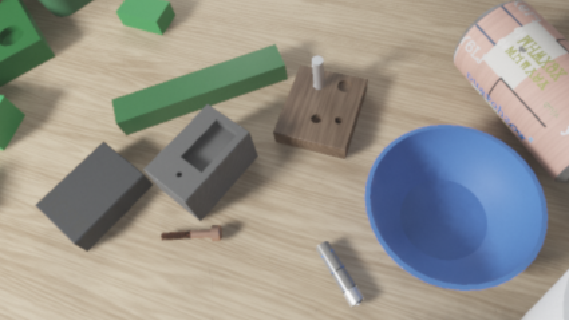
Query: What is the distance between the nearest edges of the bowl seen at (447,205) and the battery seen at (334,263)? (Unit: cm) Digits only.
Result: 3.0
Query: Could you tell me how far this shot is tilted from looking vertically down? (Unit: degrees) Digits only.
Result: 27
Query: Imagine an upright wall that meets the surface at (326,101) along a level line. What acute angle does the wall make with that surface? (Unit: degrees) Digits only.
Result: 90
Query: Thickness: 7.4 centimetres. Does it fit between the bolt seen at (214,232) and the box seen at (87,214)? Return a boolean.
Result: False
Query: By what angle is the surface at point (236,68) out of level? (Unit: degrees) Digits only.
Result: 0
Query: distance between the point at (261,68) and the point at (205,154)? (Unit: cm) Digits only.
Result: 9.0
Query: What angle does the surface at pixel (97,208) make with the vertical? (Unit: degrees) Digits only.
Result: 89
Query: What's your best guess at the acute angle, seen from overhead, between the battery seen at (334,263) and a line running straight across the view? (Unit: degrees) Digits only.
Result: 61
